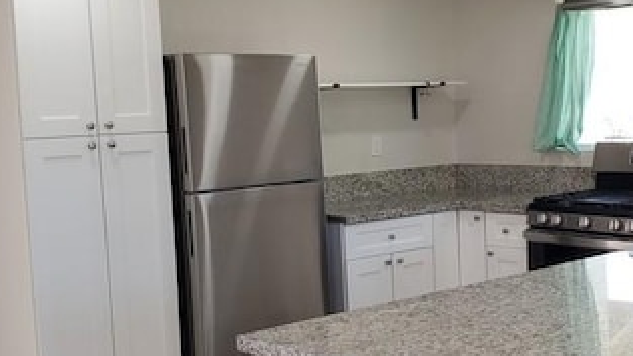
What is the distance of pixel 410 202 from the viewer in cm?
495

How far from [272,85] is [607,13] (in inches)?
71.5

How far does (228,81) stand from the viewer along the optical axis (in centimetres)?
400

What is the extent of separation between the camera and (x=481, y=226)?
474 cm

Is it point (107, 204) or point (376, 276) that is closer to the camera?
point (107, 204)

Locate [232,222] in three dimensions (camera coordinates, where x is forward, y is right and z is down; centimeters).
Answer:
(404, -34, 18)

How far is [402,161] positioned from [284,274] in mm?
1440

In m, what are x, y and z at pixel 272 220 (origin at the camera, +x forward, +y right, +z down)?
(4.15, -0.18, 0.18)

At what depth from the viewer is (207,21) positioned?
4653 millimetres

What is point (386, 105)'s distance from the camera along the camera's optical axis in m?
5.35

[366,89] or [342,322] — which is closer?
[342,322]

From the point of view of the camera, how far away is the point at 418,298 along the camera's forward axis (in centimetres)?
251

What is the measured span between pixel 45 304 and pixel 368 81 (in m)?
2.24

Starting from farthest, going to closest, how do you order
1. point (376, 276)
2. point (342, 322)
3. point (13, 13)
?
point (376, 276), point (13, 13), point (342, 322)

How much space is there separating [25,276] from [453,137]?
9.00 ft

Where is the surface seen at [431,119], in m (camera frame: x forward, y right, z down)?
(5.55, 0.65, -0.33)

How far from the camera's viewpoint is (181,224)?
4016 millimetres

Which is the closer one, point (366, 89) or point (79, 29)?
point (79, 29)

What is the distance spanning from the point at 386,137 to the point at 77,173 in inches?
80.5

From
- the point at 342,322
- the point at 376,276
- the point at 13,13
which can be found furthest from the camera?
the point at 376,276

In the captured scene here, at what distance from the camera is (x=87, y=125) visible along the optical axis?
3753mm

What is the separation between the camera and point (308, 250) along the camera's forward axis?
4.29 metres

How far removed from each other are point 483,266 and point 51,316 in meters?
2.06
